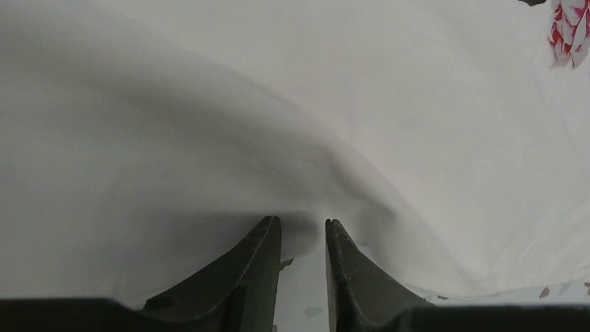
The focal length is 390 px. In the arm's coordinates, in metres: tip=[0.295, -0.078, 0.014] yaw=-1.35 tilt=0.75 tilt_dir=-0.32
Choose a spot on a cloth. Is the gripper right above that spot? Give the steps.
Cloth: at (208, 77)
Where the gripper would land: (292, 218)
Offset right in the image ~ -0.030 m
Offset up in the image ~ 0.056 m
Image right, in the arm's axes = (cos(yaw), sin(yaw)) = (cos(-1.35), sin(-1.35)) = (0.219, -0.976)
Image up, in the arm's axes = (-sin(yaw), cos(yaw)) = (0.976, 0.219)
Move = offset right * image right + offset up * image up = -0.030 * (0.219, -0.976) + 0.056 * (0.976, 0.219) = (0.048, 0.042) m
Goal = tip + move = (0.295, -0.078) + (0.048, 0.042) = (0.343, -0.036) m
Length of the move = sqrt(0.048**2 + 0.042**2) = 0.064 m
Lined up (within 0.02 m)? 0.064 >= 0.02, so no
